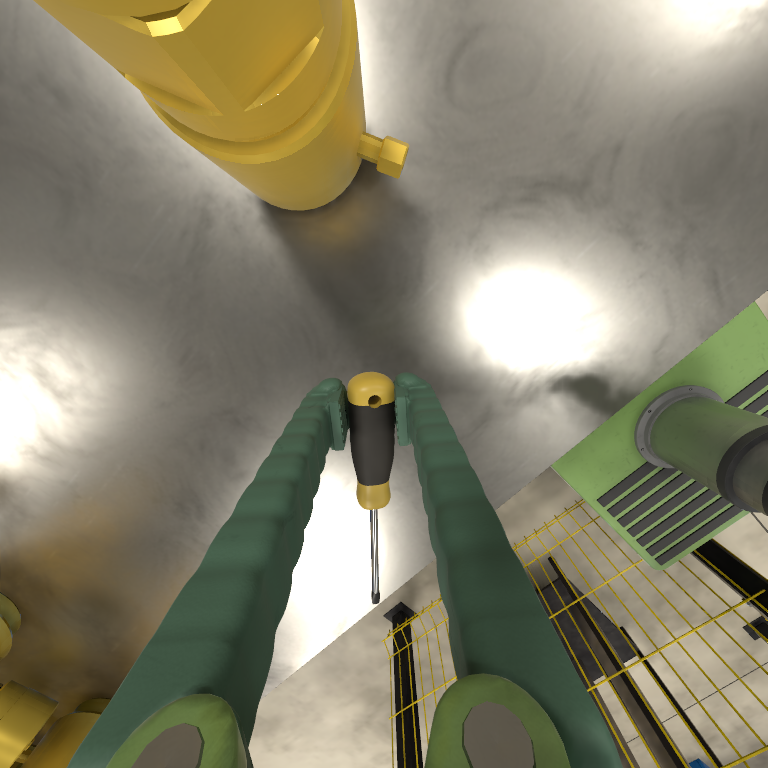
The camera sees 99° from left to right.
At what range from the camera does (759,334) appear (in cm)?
68.0

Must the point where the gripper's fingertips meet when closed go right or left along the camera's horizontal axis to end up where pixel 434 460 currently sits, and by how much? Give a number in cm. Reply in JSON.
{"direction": "right", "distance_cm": 2.9}

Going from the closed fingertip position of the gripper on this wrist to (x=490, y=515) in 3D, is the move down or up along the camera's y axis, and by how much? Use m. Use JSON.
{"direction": "down", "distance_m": 0.022}

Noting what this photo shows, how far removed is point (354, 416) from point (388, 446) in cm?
3.3

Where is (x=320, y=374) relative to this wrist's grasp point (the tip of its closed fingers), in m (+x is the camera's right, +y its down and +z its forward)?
(-0.056, -0.025, 0.107)

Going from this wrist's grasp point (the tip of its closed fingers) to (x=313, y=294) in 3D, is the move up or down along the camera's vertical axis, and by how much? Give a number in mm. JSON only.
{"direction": "up", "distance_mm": 102}

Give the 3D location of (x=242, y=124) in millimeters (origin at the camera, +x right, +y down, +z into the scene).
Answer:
(-62, -114, 144)

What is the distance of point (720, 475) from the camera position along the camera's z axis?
0.565m

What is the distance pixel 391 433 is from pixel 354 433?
25 mm

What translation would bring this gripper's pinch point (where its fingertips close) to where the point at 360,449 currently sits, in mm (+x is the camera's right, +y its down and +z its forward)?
(-7, 30, -9)

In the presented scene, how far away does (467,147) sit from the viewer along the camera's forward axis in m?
0.285

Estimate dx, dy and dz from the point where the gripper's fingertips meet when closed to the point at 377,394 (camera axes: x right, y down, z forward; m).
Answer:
(0.005, -0.008, -0.022)

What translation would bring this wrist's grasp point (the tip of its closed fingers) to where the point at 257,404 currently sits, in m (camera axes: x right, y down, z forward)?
(-0.125, 0.007, 0.115)

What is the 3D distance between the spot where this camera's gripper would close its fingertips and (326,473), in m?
0.173

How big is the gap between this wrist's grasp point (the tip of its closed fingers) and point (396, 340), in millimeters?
116

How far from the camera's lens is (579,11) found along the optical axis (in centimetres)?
26.0

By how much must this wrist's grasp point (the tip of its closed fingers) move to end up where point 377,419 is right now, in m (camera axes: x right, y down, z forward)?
(0.005, 0.008, -0.016)

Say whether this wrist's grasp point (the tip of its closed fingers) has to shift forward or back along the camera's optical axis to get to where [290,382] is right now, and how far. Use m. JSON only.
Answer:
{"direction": "forward", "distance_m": 0.109}

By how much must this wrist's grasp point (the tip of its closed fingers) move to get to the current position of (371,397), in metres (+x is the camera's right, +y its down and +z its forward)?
(0.001, -0.006, -0.002)

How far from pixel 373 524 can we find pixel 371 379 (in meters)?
0.123
